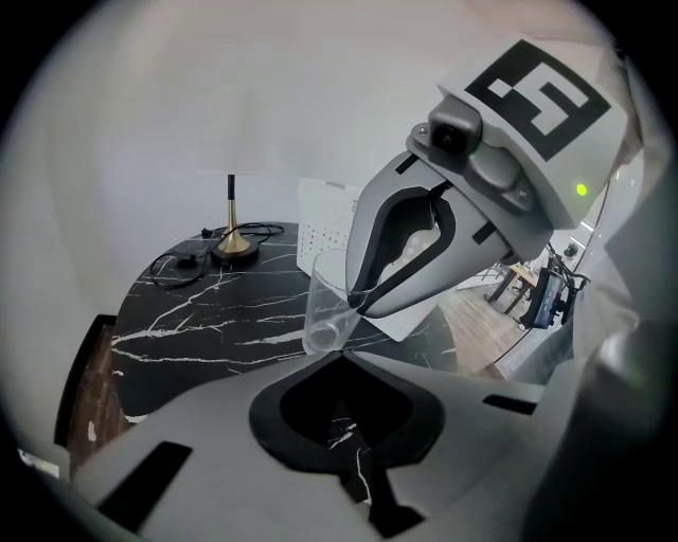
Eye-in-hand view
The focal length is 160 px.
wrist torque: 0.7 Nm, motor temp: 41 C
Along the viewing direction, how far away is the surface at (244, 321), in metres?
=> 0.243
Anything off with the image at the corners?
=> Dark fisheye vignetting
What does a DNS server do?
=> Translates domain names to IP addresses
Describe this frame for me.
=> A wide-angle view of grey gripper parts around a clear cup at a round black marble-patterned table, with a lamp and cables on the far side.
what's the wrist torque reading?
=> The wrist torque reads 0.7 Nm.
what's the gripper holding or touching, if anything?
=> Looks like a clear cup
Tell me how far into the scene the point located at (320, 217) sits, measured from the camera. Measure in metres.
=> 0.300
